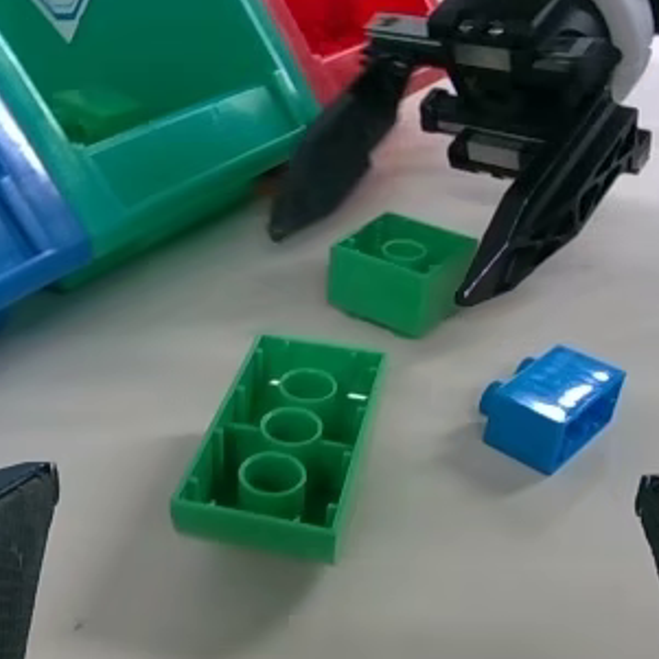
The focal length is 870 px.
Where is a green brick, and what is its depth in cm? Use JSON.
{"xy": [272, 478], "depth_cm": 17.0}
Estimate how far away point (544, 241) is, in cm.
25.4
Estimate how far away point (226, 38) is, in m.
0.299
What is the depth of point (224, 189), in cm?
26.6
